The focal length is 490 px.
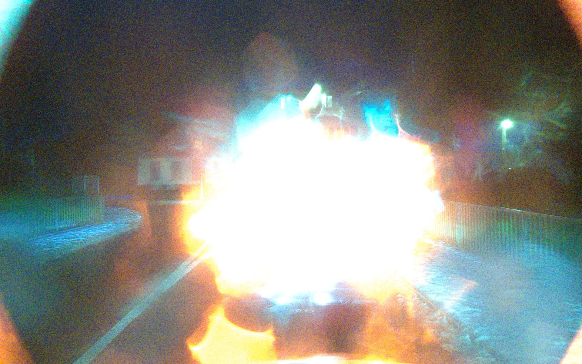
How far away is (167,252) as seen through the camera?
1046 cm

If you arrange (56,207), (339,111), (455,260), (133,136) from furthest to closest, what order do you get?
1. (133,136)
2. (339,111)
3. (56,207)
4. (455,260)

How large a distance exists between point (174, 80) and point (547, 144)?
6220 centimetres

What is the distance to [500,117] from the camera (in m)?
18.5

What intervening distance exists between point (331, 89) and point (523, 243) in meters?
42.3

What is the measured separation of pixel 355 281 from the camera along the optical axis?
4695 millimetres

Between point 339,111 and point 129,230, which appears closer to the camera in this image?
point 129,230

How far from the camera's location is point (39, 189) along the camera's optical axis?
837 inches

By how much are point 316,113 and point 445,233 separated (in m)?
38.7

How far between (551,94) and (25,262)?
1595cm

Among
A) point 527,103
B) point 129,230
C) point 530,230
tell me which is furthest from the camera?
point 527,103

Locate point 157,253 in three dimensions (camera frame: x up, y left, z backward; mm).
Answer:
(-1511, 2974, -10490)

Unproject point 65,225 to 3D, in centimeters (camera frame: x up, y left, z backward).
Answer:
(-124, 643, -1367)

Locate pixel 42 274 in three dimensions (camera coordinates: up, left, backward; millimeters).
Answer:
(-1551, 4313, -8331)

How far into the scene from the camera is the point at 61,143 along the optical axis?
6274cm

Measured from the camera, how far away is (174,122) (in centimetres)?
6977

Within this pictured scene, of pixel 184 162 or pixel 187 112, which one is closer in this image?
pixel 184 162

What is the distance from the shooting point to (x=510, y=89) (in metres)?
14.6

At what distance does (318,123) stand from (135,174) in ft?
84.7

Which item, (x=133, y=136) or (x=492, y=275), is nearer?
(x=492, y=275)

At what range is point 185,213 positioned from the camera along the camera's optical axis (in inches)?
1967

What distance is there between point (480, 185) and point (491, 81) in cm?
314

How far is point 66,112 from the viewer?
63145 mm
